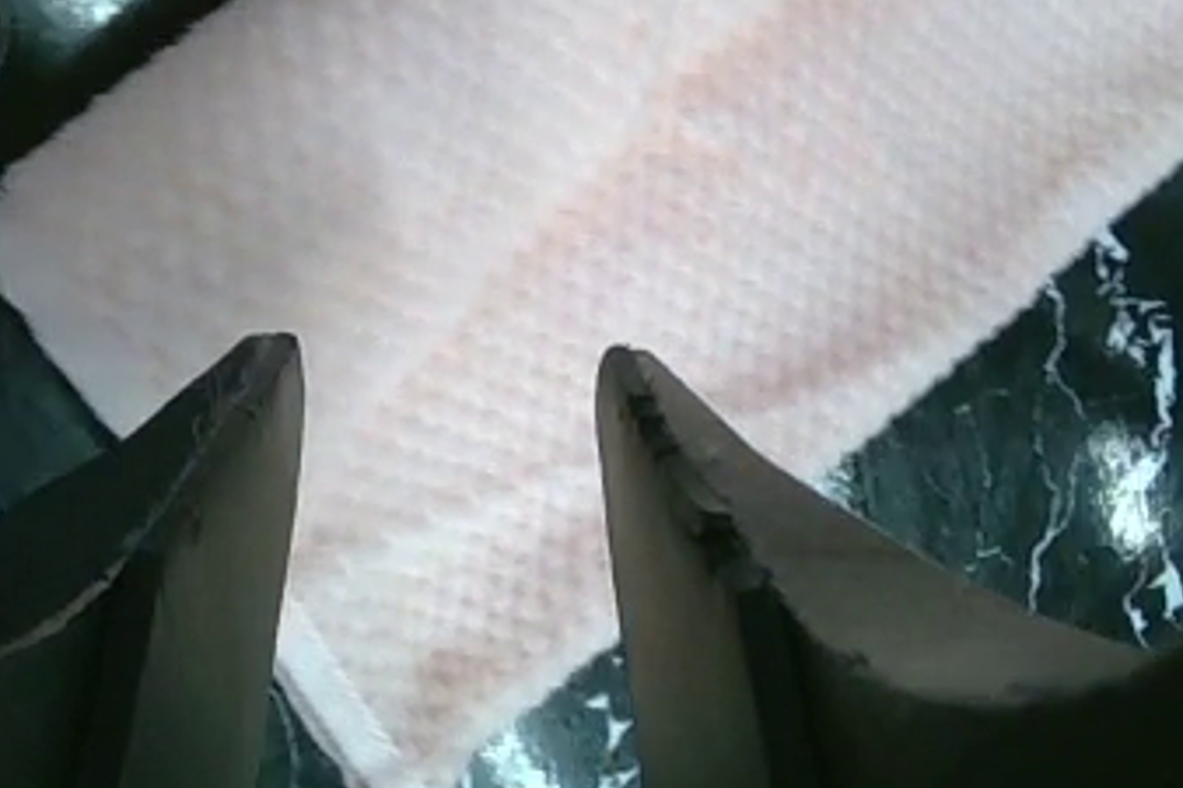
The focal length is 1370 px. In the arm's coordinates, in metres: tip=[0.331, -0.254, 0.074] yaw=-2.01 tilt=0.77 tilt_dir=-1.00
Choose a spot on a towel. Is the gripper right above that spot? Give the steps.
Towel: at (789, 29)
Spot straight below the gripper: (306, 284)
Error right in the image ≈ 0.086 m
Error up in the image ≈ 0.031 m
Image right, in the arm's axes = (cos(yaw), sin(yaw)) = (cos(-2.01), sin(-2.01)) = (-0.425, -0.905)
Image up, in the arm's axes = (-sin(yaw), cos(yaw)) = (0.905, -0.425)
Move = error right × image right + error up × image up = 0.086 × (-0.425, -0.905) + 0.031 × (0.905, -0.425) = (-0.008, -0.091) m
Goal = tip + move = (0.331, -0.254) + (-0.008, -0.091) = (0.323, -0.345) m
Length of the move = √((-0.008)² + (-0.091)²) = 0.091 m
Lined up (within 0.02 m)? 0.091 ≥ 0.02, so no
